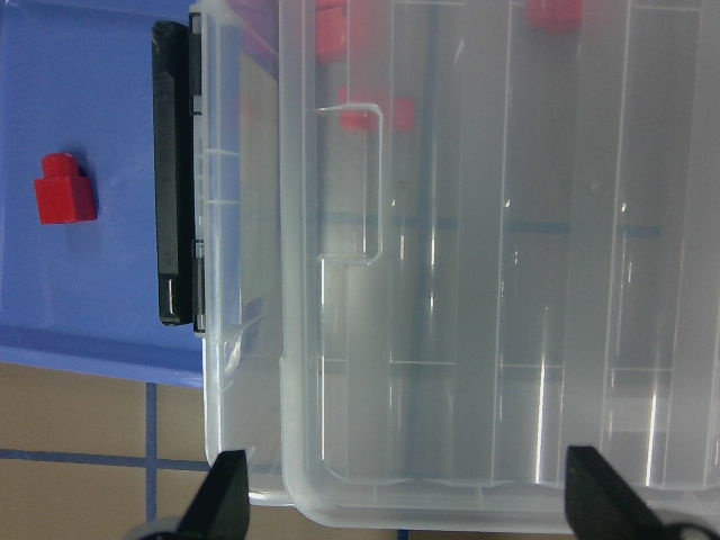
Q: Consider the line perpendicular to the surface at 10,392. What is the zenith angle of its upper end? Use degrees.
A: 0
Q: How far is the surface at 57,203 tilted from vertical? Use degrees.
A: 82
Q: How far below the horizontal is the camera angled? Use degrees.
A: 81
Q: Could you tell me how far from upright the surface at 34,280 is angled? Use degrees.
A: 88
